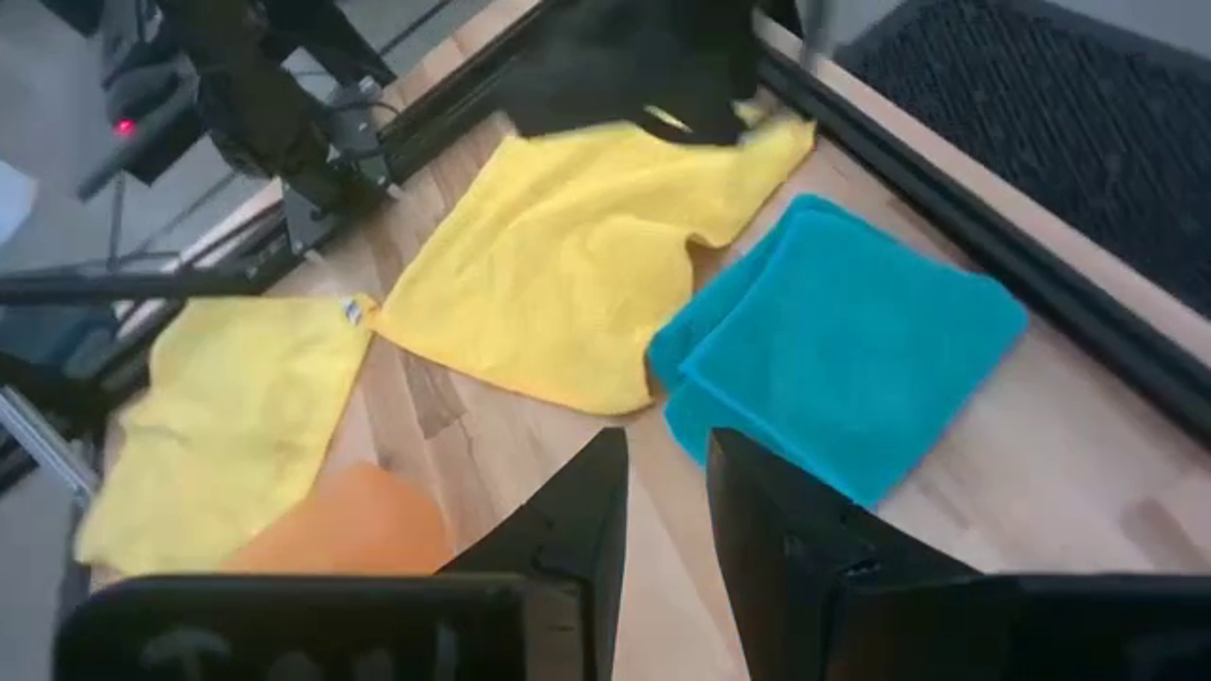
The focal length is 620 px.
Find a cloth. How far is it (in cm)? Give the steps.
Pixel: (829, 350)
Edge pixels: (724, 272), (933, 440)
Apparent size = √((933 - 724)² + (440 - 272)²) = 268 px
Actual size ≈ 15.3 cm
Distance from the camera = focal length × actual size / apparent size = 620 × 15.3 / 268 = 35.4 cm
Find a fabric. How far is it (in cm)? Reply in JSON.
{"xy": [364, 528], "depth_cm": 39.7}
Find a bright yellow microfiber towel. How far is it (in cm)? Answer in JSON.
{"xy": [540, 290], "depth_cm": 46.3}
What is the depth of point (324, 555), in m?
0.40
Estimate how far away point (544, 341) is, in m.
0.44
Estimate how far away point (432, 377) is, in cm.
48.0
